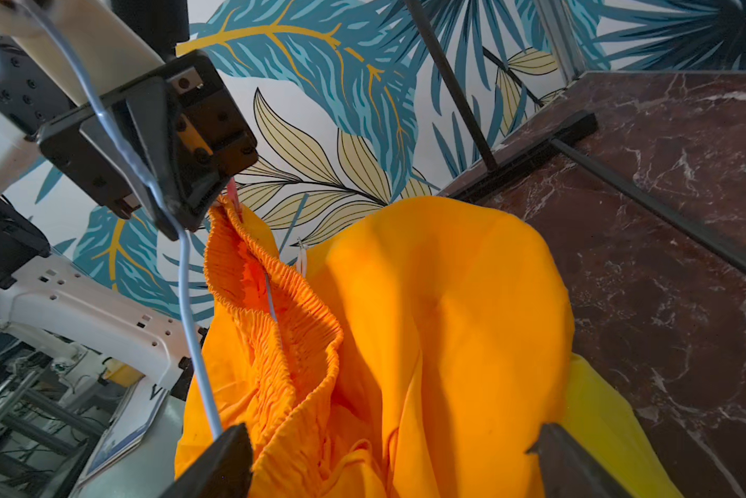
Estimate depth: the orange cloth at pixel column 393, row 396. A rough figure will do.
~185 mm
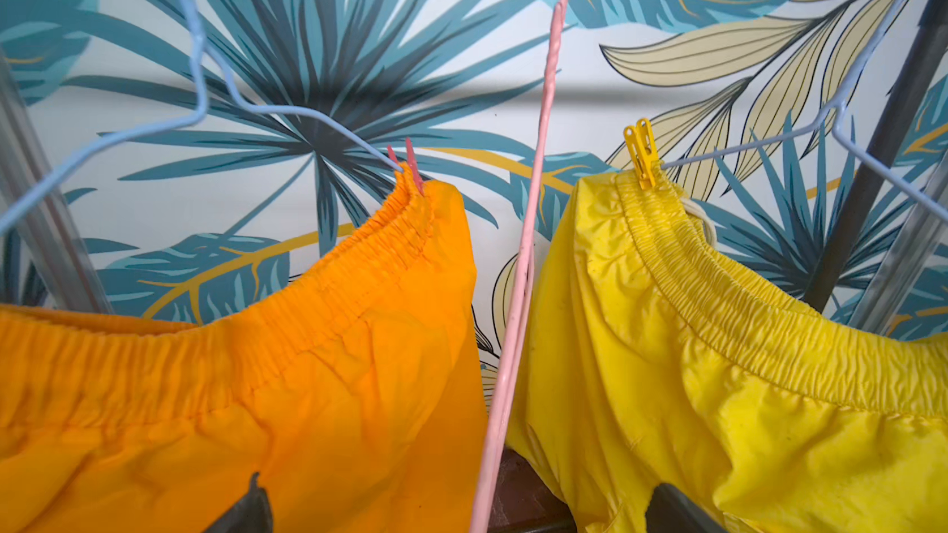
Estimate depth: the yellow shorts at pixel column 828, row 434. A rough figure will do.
~229 mm
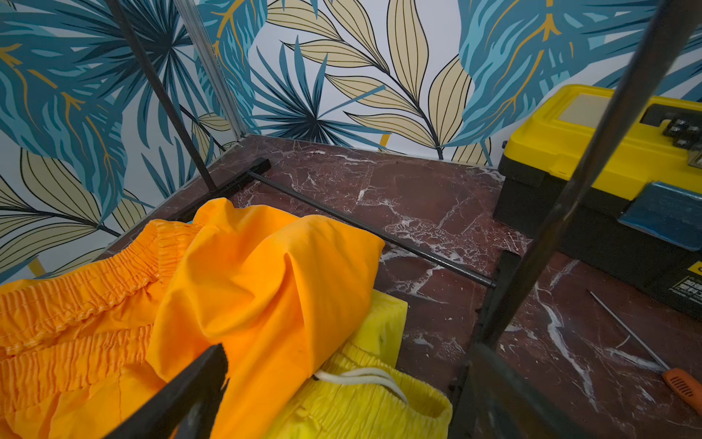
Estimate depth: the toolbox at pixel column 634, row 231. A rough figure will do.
~297 mm
